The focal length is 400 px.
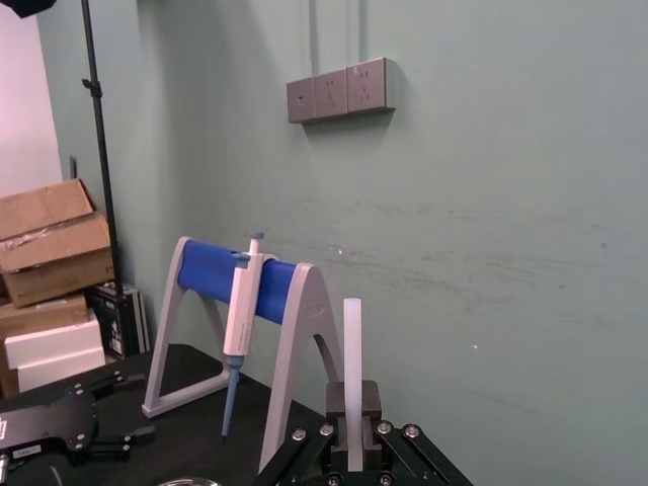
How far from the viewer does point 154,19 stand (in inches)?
50.59

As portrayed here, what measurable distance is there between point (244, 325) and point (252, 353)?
0.75 metres

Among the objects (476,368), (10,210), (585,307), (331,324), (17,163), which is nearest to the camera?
(331,324)

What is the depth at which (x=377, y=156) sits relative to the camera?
0.79 m

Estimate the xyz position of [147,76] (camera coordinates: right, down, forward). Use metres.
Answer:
(-0.626, -0.601, 1.371)

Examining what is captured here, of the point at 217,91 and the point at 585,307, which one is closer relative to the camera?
the point at 585,307

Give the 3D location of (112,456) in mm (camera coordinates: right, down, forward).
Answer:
(-215, 207, 395)

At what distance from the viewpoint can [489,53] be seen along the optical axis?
24.43 inches

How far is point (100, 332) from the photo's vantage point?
1.72 metres

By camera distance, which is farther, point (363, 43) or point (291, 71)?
point (291, 71)

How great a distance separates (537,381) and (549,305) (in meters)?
0.13

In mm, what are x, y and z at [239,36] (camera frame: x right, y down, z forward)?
(-226, -544, 1012)

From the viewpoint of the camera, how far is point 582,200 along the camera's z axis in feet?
1.85

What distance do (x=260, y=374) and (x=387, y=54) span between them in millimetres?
894

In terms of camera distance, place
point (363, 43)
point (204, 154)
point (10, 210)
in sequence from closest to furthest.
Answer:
point (363, 43) < point (204, 154) < point (10, 210)

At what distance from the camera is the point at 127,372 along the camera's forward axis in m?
0.76

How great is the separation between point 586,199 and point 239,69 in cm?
85.8

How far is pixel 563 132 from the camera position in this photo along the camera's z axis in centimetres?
56.8

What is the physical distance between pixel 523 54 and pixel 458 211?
0.839 ft

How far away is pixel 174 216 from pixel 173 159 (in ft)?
0.64

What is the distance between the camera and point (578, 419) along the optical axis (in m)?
0.61

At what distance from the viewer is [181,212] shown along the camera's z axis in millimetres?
1350

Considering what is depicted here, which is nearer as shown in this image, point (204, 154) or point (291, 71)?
point (291, 71)
